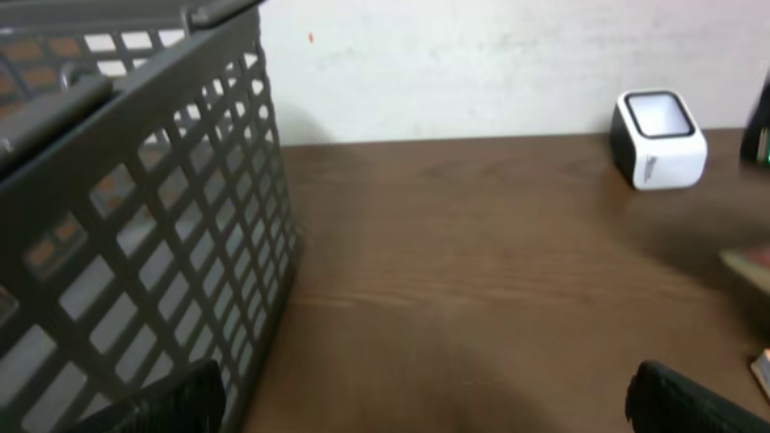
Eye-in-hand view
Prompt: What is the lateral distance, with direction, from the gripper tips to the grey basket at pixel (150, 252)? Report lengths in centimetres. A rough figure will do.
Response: 13 to the left

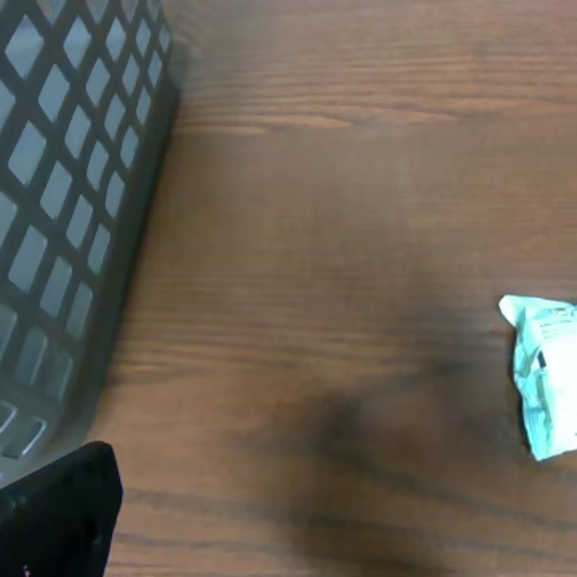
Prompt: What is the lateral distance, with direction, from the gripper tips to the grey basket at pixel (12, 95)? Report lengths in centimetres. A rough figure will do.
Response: 14 to the left

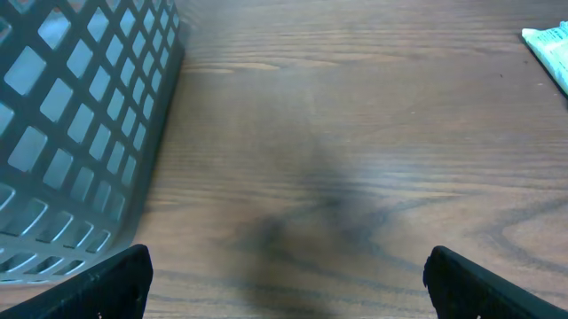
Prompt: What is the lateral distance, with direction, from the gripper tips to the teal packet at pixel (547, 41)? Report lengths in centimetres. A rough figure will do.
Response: 30 to the right

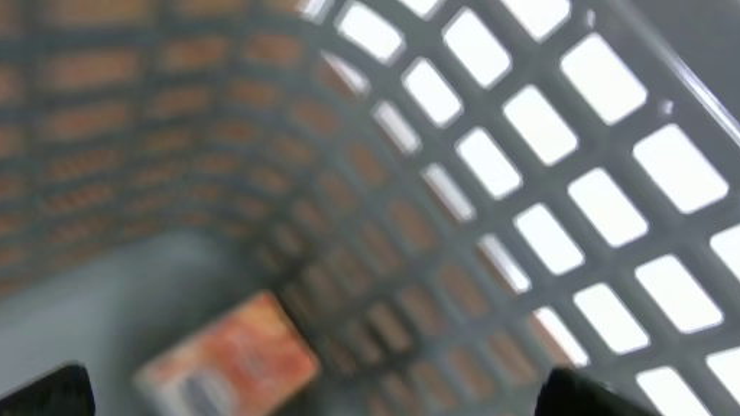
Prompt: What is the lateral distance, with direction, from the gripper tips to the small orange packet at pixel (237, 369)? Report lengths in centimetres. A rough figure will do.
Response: 4 to the left

